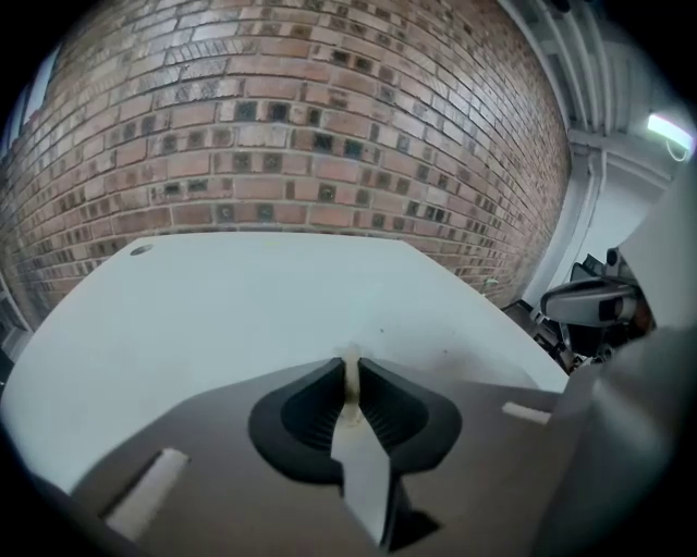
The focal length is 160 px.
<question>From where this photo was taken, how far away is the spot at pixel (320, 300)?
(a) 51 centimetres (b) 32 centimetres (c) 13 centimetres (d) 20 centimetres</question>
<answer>(d)</answer>
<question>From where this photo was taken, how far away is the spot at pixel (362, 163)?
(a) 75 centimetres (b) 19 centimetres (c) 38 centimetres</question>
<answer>(c)</answer>
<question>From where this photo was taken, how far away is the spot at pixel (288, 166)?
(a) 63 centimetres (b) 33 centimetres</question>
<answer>(b)</answer>
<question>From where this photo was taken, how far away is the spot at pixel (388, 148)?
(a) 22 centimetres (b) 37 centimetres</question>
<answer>(b)</answer>
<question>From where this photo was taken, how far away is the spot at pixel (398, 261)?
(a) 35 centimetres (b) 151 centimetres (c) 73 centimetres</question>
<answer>(a)</answer>
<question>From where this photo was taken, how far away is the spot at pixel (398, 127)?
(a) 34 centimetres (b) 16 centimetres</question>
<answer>(a)</answer>
